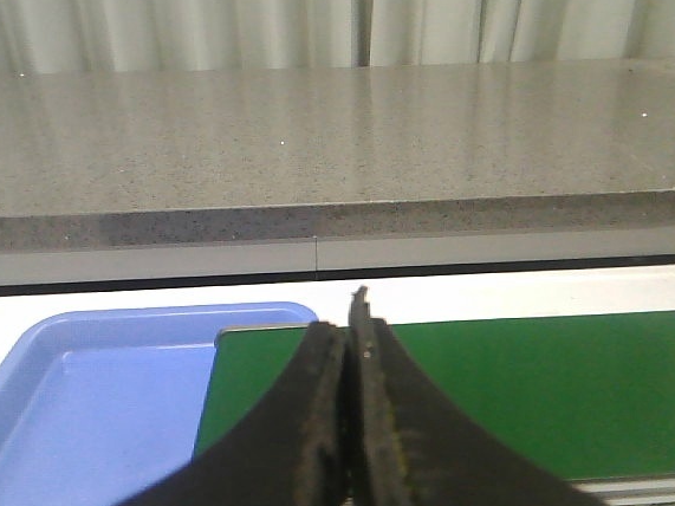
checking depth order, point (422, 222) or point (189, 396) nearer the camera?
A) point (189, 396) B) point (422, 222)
A

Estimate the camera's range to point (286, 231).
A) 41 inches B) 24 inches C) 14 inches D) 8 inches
B

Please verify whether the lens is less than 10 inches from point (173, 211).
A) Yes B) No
B

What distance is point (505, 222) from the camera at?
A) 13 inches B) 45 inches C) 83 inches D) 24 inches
D

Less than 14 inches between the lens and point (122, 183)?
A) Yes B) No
B

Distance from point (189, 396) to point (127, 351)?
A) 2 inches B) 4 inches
B

